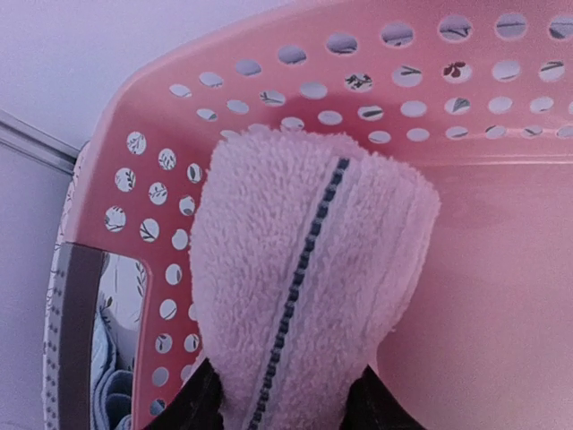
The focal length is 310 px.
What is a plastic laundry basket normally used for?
Holding and carrying clothes or linens.
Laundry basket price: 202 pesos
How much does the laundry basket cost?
202 pesos
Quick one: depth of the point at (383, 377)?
About 10.2 cm.
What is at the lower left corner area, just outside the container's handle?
It is some folded bluish cloth.
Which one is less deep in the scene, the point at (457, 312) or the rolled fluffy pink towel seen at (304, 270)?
The rolled fluffy pink towel seen at (304, 270).
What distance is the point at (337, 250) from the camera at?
About 5.5 cm.
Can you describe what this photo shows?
A folded, fluffy light pink cloth with a dark stripe is held by dark gripper fingers over a pink plastic basket with round holes. Patterned fabric shows through the holes, and some bluish cloth lies outside the basket at the lower left.
